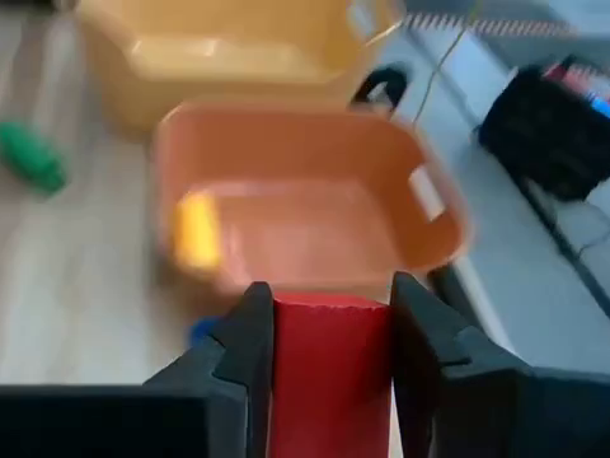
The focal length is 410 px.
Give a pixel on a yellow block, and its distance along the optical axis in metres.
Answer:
(195, 229), 0.287 metres

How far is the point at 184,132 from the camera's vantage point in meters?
0.296

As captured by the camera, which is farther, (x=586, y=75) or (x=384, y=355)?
(x=586, y=75)

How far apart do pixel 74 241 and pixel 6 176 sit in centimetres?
8.6

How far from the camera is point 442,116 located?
212.6cm

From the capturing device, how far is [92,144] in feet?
1.139

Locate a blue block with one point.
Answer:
(202,333)

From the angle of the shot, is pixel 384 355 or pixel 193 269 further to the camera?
pixel 193 269

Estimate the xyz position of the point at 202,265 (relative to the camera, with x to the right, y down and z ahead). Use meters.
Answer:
(-0.070, 0.025, 0.273)

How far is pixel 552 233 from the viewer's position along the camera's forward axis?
5.903 ft

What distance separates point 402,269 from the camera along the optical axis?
13.27 inches

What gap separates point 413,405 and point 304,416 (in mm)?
32

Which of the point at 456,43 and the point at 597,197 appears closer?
the point at 597,197

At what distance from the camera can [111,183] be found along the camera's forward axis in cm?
32.8

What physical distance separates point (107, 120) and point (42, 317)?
0.647 feet

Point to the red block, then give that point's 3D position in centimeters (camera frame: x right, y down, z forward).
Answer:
[328, 363], at (0.5, 3.0, 9.3)

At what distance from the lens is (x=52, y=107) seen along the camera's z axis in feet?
1.185

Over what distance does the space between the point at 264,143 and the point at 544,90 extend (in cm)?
183.8

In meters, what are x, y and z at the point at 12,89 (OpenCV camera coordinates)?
(-0.274, -0.130, 0.360)

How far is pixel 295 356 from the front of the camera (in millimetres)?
93
